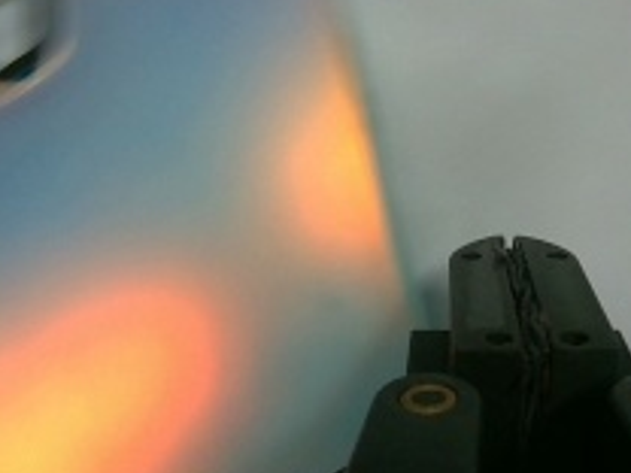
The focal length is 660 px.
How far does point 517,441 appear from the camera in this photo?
77 millimetres

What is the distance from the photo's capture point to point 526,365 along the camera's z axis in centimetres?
7.5

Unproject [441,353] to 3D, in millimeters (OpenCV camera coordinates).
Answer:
(17, 15, 85)

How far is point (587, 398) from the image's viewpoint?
7.4 cm

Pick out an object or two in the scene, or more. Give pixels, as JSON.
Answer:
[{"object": "iridescent case", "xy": [122, 286]}]

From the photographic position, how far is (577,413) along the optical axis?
0.244 feet

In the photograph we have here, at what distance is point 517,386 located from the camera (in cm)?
7.5

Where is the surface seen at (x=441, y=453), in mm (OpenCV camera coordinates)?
(12, 21, 62)

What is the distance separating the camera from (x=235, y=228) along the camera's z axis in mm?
115

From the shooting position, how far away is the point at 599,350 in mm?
73

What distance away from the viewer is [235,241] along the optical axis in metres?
0.114
